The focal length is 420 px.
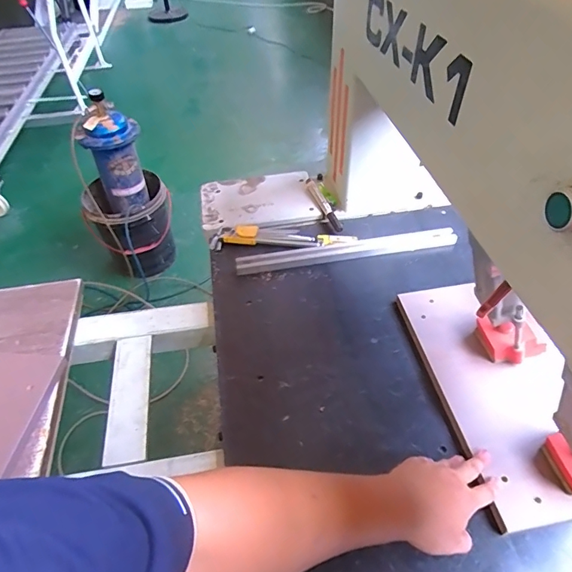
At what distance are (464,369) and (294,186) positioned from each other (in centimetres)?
53.2

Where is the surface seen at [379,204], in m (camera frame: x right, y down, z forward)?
(0.196, -0.171, 0.885)

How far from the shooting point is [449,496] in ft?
1.42

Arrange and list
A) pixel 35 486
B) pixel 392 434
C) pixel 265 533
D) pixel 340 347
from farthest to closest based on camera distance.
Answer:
pixel 340 347 > pixel 392 434 > pixel 265 533 > pixel 35 486

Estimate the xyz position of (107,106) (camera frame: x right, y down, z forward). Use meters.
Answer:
(-0.636, -0.640, 1.512)

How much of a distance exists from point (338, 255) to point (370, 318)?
6.04 inches

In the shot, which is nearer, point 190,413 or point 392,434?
point 392,434

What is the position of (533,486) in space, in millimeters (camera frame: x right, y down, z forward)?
(295, 240, 505)

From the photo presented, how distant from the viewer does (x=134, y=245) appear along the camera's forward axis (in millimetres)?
1707

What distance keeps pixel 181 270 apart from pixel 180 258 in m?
0.07

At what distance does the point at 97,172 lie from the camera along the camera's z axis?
1692 mm

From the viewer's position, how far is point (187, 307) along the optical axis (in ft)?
2.56

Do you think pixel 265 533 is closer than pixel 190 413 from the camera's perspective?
Yes

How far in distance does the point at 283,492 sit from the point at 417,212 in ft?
2.31

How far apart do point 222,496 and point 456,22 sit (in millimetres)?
446

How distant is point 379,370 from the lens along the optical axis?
0.64 metres

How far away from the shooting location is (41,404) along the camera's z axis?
60.1cm

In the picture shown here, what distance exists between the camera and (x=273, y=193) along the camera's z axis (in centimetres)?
94.1

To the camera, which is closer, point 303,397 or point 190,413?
point 303,397

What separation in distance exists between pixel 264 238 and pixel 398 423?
43.3 centimetres

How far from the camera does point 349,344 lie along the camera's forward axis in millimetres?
673

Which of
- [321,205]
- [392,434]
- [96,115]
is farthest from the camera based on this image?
[96,115]

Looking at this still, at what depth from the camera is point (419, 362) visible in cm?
64.6
